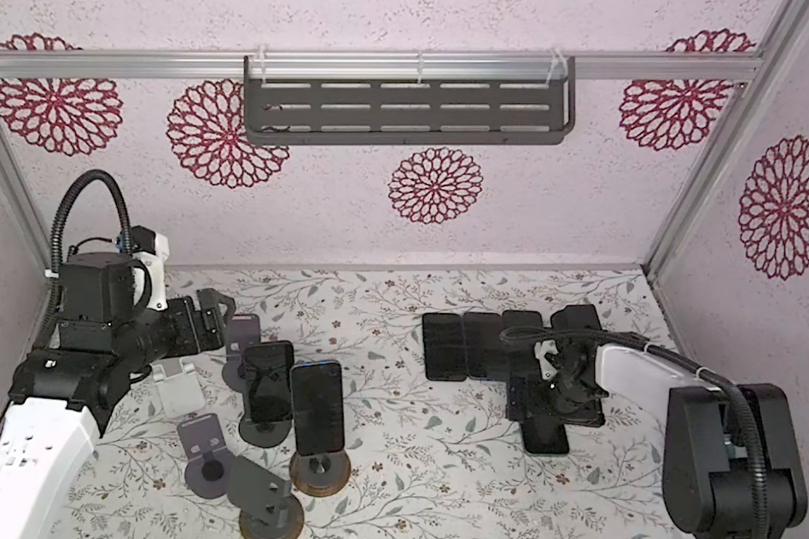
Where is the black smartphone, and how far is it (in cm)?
(445, 356), 110.2 cm
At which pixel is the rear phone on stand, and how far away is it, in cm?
(269, 368), 106.9 cm
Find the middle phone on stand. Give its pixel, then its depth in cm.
(320, 407), 87.8 cm
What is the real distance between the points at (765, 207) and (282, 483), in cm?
85.7
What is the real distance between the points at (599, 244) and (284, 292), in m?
0.629
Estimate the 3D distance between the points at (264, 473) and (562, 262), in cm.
77.7
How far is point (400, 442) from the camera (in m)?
1.000
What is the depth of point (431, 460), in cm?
98.3
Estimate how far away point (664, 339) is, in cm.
113.2
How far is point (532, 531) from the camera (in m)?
0.909
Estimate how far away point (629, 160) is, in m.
1.109
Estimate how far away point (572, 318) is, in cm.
84.6
